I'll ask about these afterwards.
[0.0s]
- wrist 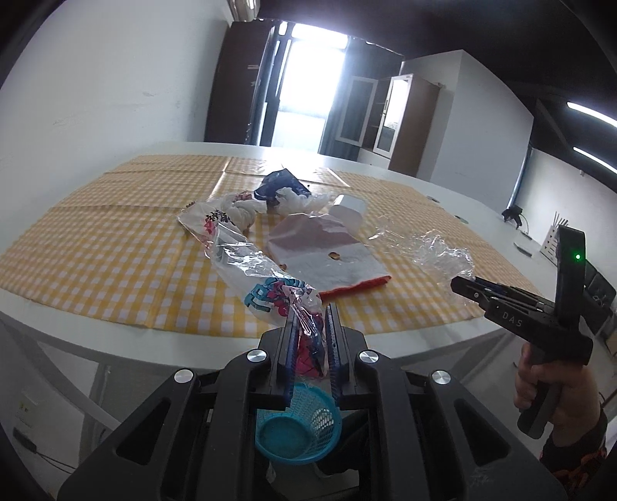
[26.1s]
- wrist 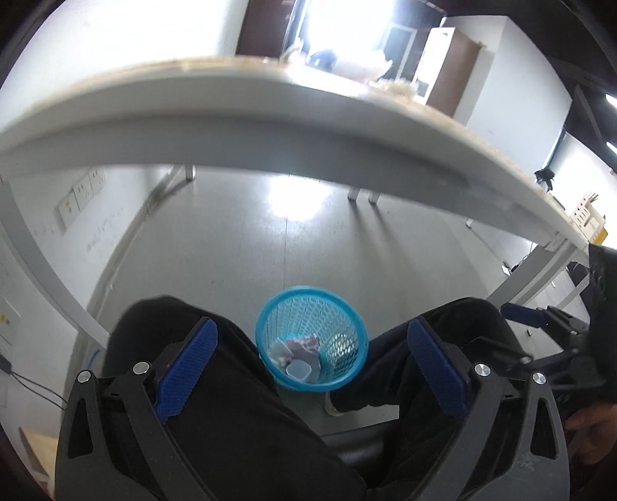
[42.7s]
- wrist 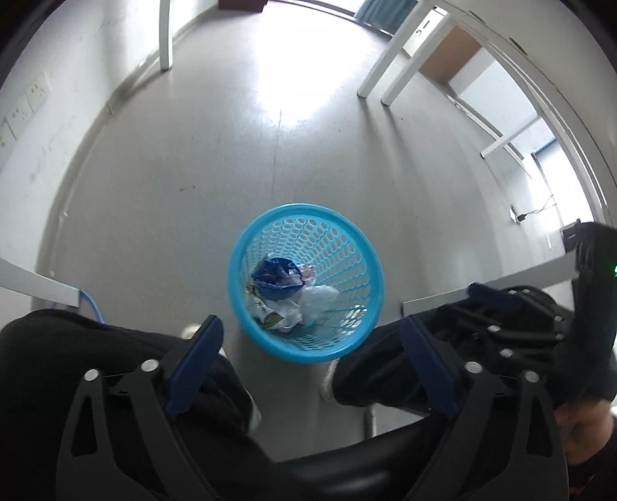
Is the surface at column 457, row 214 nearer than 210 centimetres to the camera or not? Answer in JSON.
{"result": true}
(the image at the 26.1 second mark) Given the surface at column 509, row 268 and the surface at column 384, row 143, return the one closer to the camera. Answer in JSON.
{"result": "surface at column 384, row 143"}
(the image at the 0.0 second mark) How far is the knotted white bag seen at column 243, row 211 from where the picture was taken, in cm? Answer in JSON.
{"result_cm": 32.3}
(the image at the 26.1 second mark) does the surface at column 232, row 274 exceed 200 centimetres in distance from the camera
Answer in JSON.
{"result": false}
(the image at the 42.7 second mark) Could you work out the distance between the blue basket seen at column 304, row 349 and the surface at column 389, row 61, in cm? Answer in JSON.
{"result_cm": 117.3}
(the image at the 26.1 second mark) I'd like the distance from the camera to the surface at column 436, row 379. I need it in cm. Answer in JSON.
{"result_cm": 7.6}
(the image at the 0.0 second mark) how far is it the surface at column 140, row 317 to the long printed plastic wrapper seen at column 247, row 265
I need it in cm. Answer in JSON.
{"result_cm": 12.2}
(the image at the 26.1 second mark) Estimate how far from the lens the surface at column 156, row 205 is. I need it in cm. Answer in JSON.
{"result_cm": 101.2}
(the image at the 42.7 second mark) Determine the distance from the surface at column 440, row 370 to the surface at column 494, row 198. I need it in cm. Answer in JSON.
{"result_cm": 169.0}
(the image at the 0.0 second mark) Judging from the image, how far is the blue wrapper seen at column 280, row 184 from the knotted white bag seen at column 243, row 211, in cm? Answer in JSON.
{"result_cm": 11.9}
